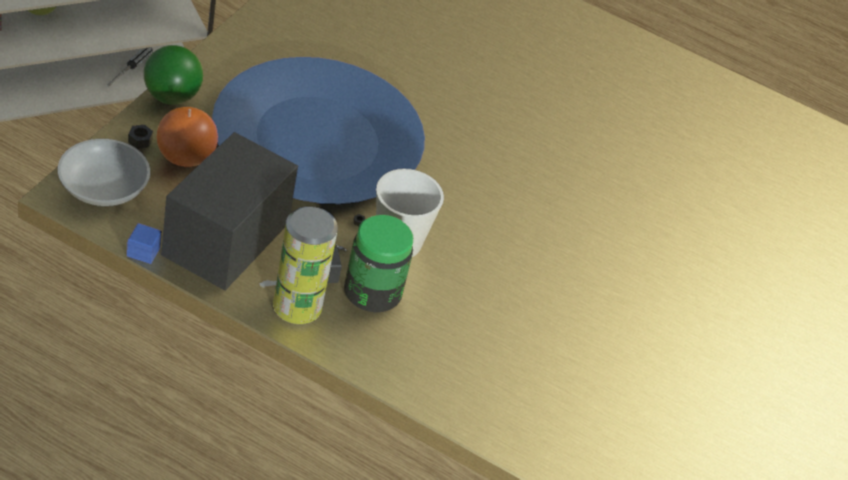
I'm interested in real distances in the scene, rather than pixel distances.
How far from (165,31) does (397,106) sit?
126.9 cm

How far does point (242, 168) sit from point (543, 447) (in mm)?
440

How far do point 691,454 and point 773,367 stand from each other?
0.175m

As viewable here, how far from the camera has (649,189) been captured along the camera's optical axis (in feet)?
6.446

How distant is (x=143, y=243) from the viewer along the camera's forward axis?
1.720 m

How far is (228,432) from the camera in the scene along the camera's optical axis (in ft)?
8.713

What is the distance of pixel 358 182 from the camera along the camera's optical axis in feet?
6.136

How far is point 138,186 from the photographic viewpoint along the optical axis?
179.9 cm

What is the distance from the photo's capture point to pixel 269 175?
1730mm

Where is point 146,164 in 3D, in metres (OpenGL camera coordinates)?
(-0.314, 0.085, -1.806)

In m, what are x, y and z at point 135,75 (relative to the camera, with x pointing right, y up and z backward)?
(-0.579, 0.330, -3.210)

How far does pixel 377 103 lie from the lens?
196.8 centimetres

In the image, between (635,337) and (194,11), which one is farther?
(194,11)

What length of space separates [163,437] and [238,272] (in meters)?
0.959

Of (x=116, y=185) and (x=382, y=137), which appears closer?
(x=116, y=185)

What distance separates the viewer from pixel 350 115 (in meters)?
1.956

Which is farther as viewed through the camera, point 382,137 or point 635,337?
point 382,137
